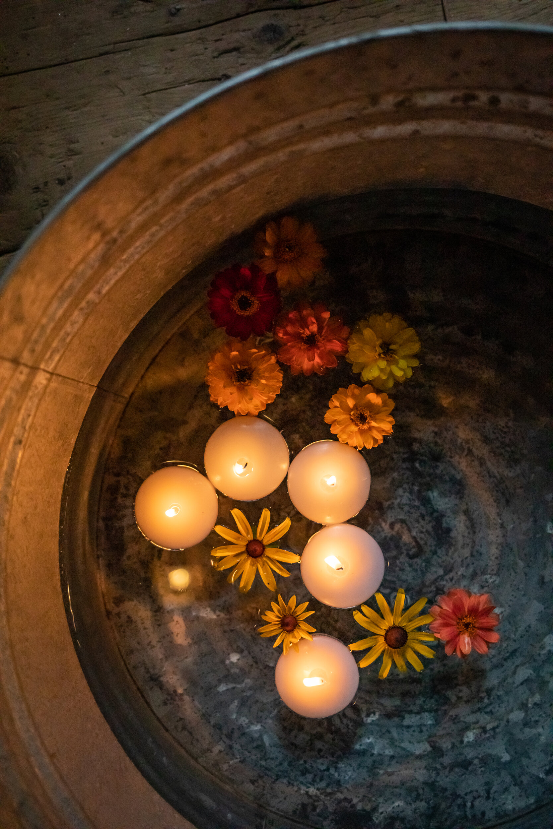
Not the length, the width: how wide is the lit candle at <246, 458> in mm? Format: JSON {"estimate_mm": 57}
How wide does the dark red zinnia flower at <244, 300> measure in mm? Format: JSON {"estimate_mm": 50}
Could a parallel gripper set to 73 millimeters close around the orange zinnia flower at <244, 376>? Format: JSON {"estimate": true}
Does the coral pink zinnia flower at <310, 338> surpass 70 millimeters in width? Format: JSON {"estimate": false}
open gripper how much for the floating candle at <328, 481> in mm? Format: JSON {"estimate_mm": 56}
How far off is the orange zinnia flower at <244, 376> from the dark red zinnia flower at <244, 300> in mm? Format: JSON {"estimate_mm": 51}
